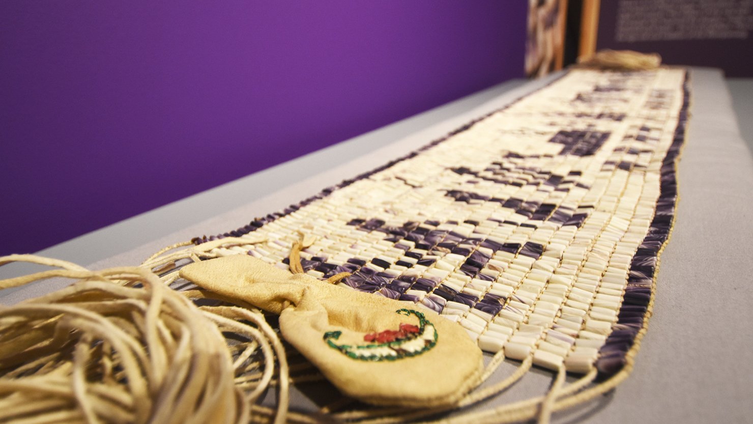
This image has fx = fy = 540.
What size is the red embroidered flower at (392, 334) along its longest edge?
It measures roughly 1.6 centimeters.

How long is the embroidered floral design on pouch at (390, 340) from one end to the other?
Best guess, 2.9 centimeters.

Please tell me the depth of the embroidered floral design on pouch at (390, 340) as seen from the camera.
The depth is 14.6 centimeters.

